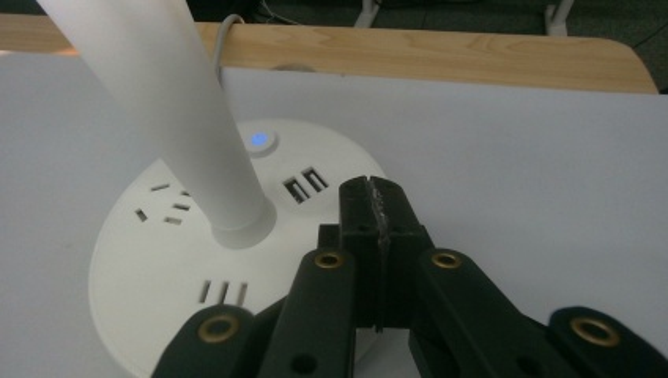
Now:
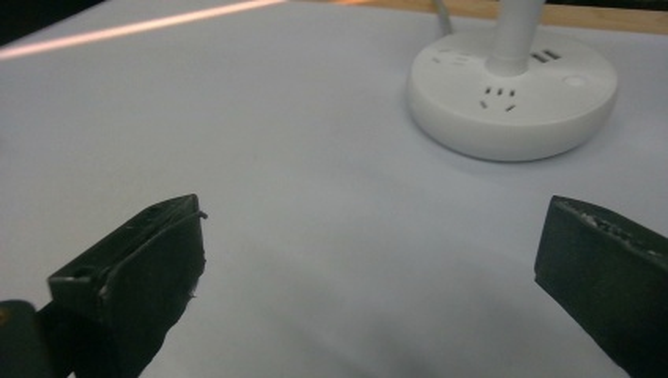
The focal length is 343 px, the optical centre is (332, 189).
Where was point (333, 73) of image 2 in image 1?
[34, 207]
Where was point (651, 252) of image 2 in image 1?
on the gripper
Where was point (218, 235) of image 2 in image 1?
out of view
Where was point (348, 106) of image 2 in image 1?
[40, 286]
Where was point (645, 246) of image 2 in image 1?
on the gripper
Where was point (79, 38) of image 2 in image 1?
out of view
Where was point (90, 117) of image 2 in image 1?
out of view
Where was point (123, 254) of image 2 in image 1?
on the gripper
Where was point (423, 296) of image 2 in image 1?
out of view
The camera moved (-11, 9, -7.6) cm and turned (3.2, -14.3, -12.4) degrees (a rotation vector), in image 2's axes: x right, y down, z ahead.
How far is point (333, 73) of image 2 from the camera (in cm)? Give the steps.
Match in image 1: (34, 207)
Lens distortion: small
Without the rotation = (34, 207) rotated by (-3.2, 14.3, 12.4) degrees = (160, 176)
Shift in x = 160 − 333 = -173 px
Pixels from centre = 160 − 332 = -172 px
Depth = (focal length × move right − pixels from centre × move ahead) ÷ shift = (343 × (-11) − (-172) × (-7.6)) ÷ (-173) = (-3773 − 1307.2) ÷ (-173) = -5080.2 ÷ (-173) = 29.4 cm
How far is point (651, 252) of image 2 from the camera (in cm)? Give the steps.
Match in image 1: it moves with the camera, so can't triangulate
Depth ≈ 6.2 cm
